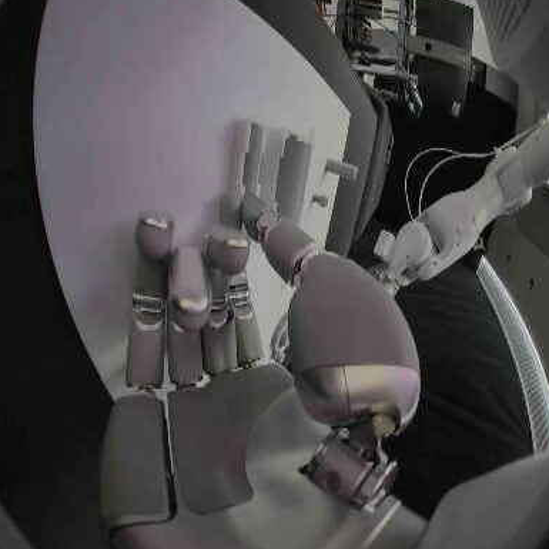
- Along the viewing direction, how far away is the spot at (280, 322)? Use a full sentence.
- In camera coordinates, the spot at (280, 322) has a depth of 11.7 in.
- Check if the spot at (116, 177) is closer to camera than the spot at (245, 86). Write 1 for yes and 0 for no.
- 1
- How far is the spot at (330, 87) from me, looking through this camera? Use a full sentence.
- Along the camera's viewing axis, the spot at (330, 87) is 7.6 in out.
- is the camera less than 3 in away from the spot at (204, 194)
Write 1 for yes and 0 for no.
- 0
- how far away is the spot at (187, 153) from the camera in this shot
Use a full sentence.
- Along the camera's viewing axis, the spot at (187, 153) is 3.5 in out.
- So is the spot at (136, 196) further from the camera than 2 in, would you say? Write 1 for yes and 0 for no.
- 1
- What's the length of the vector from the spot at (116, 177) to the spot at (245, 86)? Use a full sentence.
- A string stretched from the spot at (116, 177) to the spot at (245, 86) would measure 3.6 in.
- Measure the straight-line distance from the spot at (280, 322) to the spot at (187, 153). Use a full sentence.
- A string stretched from the spot at (280, 322) to the spot at (187, 153) would measure 9.6 in.
